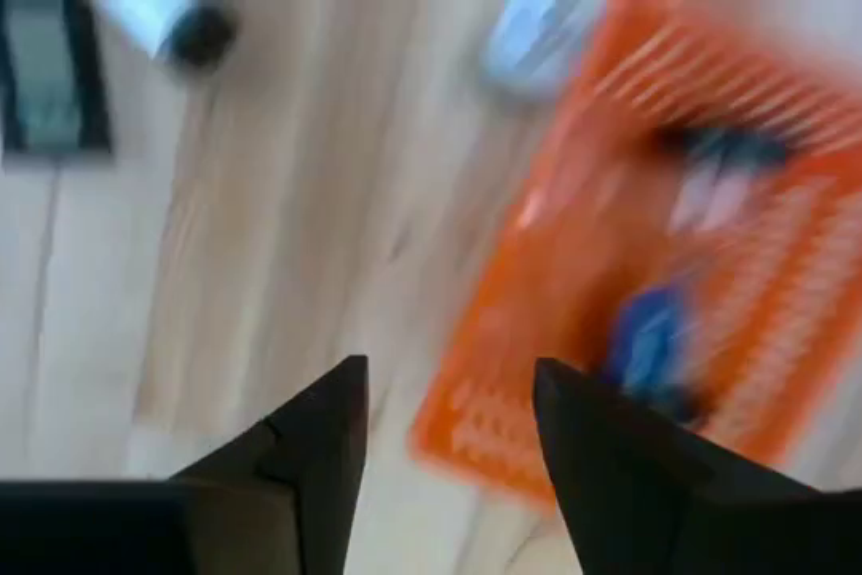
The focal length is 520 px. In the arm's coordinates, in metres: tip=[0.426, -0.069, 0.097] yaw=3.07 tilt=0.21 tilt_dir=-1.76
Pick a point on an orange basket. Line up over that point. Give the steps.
Orange basket: at (802, 273)
Going straight down, the gripper lands at: (422, 297)
Offset right in the picture ≈ 0.155 m
Offset up in the picture ≈ 0.010 m
Picture right, in the arm's axes = (cos(yaw), sin(yaw)) = (cos(3.07), sin(3.07)) = (-0.997, 0.072)
Picture up, in the arm's axes = (-sin(yaw), cos(yaw)) = (-0.072, -0.997)
Move = offset right × picture right + offset up × picture up = 0.155 × (-0.997, 0.072) + 0.010 × (-0.072, -0.997) = (-0.155, 0.001) m
Goal = tip + move = (0.426, -0.069) + (-0.155, 0.001) = (0.271, -0.068) m
Distance to move = √((-0.155)² + 0.001²) = 0.155 m
Already lined up (within 0.02 m)? 0.155 ≥ 0.02, so no
